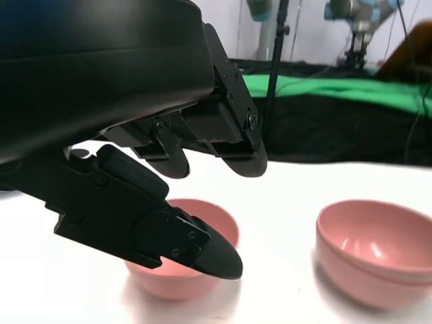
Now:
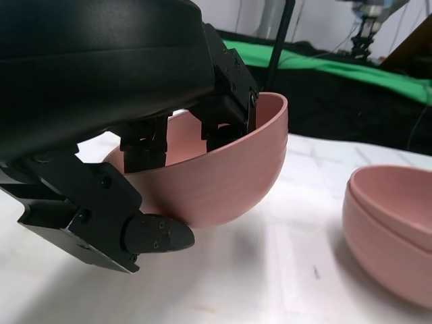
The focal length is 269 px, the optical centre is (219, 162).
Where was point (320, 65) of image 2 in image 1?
[315, 88]
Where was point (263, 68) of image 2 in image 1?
[262, 98]
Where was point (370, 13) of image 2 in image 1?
[359, 28]
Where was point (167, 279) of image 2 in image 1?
[191, 300]
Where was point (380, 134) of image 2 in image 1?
[378, 145]
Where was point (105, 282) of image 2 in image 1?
[151, 306]
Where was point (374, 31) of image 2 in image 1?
[367, 42]
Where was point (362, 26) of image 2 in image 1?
[353, 41]
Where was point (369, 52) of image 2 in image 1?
[365, 62]
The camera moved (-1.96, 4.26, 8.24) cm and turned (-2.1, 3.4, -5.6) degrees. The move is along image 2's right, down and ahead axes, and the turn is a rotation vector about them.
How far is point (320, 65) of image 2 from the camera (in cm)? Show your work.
In image 1: (315, 88)
Lens distortion: small
Without the rotation = (315, 88) rotated by (2.1, -3.4, 5.6) degrees = (305, 88)
Disparity in y = 88 − 65 = 23 px
Pixels from centre = 88 − 162 = -74 px
Depth = (focal length × move down − pixels from centre × move ahead) ÷ disparity = (269 × 4.26 − (-74) × 8.24) ÷ 23 = (1145.94 − (-609.76)) ÷ 23 = 1755.7 ÷ 23 = 76.3 cm
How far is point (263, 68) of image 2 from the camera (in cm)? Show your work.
In image 1: (262, 98)
Lens distortion: small
Without the rotation = (262, 98) rotated by (2.1, -3.4, 5.6) degrees = (253, 92)
Disparity in y = 92 − 68 = 24 px
Pixels from centre = 92 − 162 = -70 px
Depth = (focal length × move down − pixels from centre × move ahead) ÷ disparity = (269 × 4.26 − (-70) × 8.24) ÷ 24 = (1145.94 − (-576.8)) ÷ 24 = 1722.74 ÷ 24 = 71.8 cm
